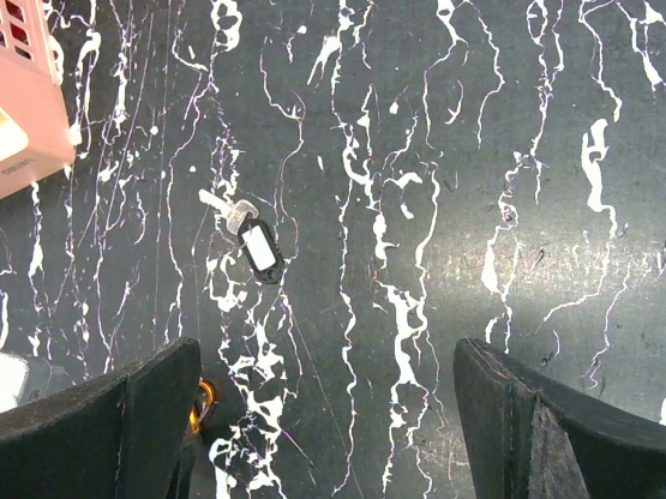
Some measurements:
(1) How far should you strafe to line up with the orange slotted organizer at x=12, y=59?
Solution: Left by 245 mm
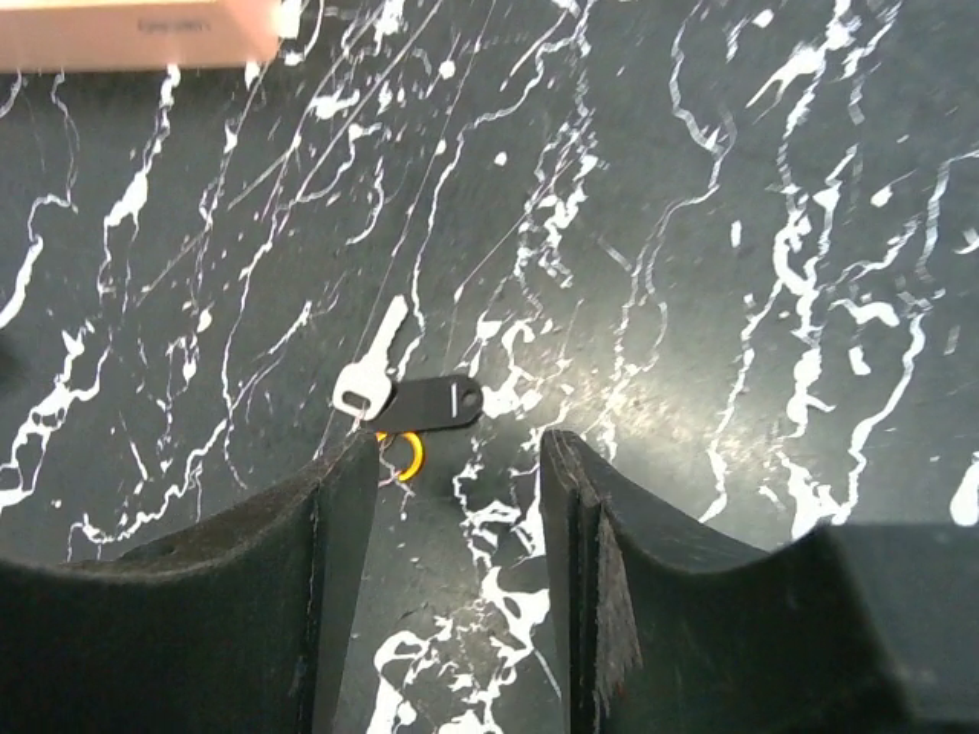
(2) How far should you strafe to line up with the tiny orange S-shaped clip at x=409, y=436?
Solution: Left by 24 mm
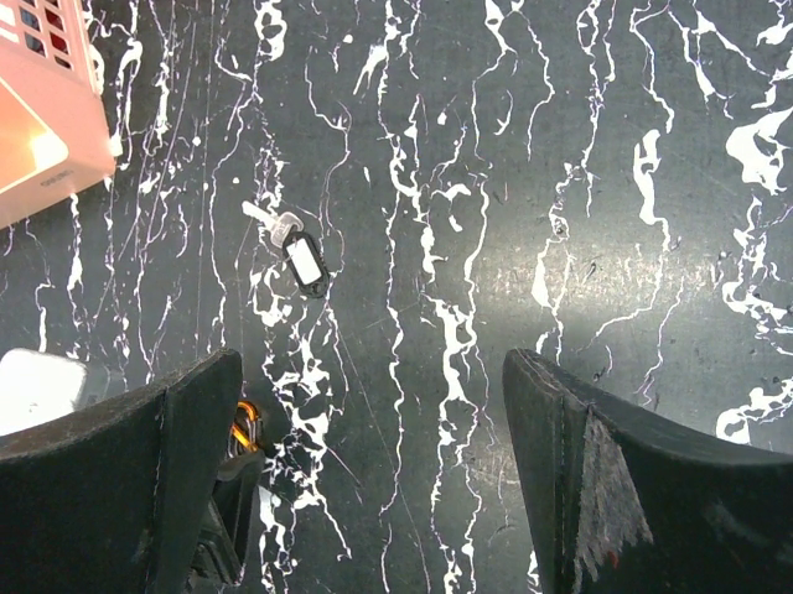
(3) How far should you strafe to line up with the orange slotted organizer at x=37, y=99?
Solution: Left by 240 mm
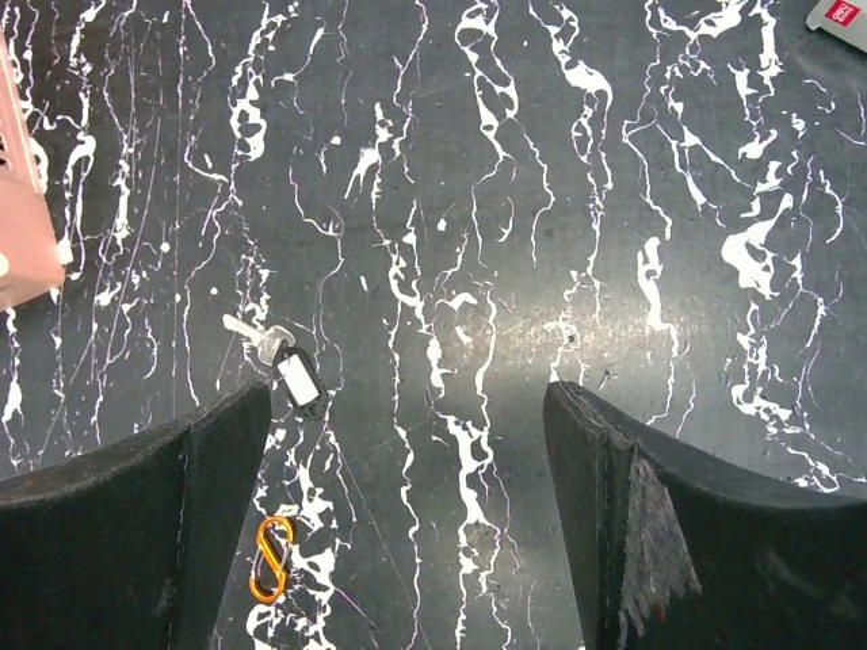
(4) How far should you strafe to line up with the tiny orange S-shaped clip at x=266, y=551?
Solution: Left by 94 mm
